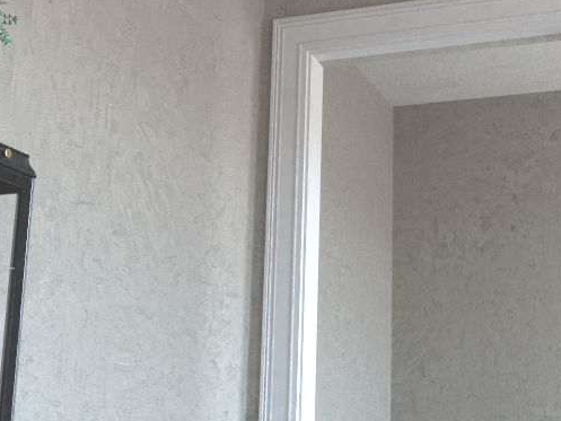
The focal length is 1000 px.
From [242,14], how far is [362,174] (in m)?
1.95

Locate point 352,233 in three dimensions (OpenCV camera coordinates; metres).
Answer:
(0.47, 0.15, 6.48)

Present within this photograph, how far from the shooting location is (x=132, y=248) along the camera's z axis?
4.02m

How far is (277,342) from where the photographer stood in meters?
4.87

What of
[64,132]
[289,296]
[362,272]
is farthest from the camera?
[362,272]

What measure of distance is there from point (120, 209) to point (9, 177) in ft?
5.17

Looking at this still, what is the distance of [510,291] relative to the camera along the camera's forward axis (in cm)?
684

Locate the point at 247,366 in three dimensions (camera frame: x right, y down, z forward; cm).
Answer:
(-16, 76, 492)

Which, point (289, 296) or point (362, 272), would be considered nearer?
point (289, 296)

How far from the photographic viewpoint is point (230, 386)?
15.5 ft

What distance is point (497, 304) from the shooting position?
22.5 ft

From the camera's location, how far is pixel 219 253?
4.71 metres

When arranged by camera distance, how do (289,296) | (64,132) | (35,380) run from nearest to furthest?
(35,380) → (64,132) → (289,296)

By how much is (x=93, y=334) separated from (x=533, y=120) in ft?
14.1

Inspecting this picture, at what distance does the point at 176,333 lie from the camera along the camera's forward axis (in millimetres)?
4294

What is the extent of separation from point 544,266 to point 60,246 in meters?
4.12

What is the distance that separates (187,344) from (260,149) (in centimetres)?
124

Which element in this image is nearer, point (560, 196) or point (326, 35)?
point (326, 35)

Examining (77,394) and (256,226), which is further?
(256,226)

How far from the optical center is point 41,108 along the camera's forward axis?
139 inches

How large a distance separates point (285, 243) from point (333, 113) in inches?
61.1

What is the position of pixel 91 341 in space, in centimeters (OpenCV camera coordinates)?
(-69, 48, 372)

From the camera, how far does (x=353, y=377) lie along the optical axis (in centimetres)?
633
